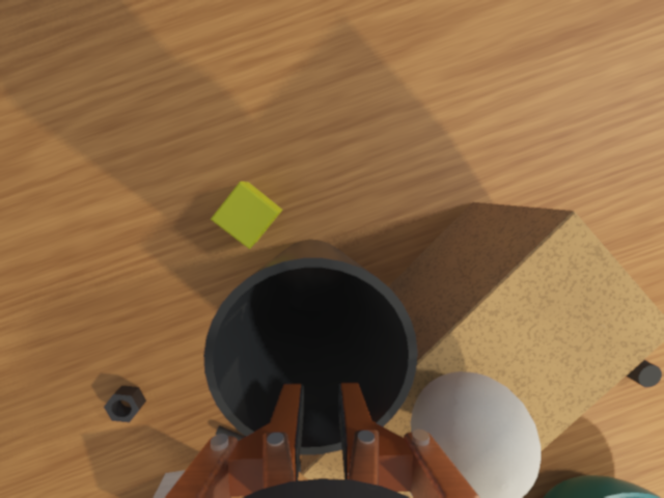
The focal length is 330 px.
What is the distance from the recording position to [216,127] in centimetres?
19.5

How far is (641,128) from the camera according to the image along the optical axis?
0.211m

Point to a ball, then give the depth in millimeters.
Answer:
[481,432], 102 millimeters

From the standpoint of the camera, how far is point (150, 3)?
0.182m

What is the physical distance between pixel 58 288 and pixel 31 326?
3.1 cm

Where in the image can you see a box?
(521, 315)

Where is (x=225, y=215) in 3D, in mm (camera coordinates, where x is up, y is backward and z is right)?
(18, -179, -57)

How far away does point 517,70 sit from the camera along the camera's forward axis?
0.657ft

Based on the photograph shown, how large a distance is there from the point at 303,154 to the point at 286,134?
0.049 ft

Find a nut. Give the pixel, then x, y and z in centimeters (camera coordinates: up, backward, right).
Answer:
(122, 410), at (-10.7, -21.9, -13.8)

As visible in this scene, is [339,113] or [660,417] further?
[660,417]

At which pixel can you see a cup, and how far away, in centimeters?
[309, 343], 17.8 centimeters

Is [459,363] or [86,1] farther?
[86,1]

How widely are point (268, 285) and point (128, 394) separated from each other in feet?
0.404

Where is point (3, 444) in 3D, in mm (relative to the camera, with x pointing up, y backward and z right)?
(-131, -223, -221)

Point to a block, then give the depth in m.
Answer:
(246, 214), 0.180 m

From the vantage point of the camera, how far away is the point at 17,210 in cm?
19.7

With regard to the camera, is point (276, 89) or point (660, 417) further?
point (660, 417)

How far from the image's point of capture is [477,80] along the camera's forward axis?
0.200 m

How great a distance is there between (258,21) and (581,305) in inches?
8.48

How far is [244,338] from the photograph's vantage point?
139 millimetres

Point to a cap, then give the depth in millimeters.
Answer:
(645,375), 231 millimeters

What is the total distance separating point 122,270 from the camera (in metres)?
0.207
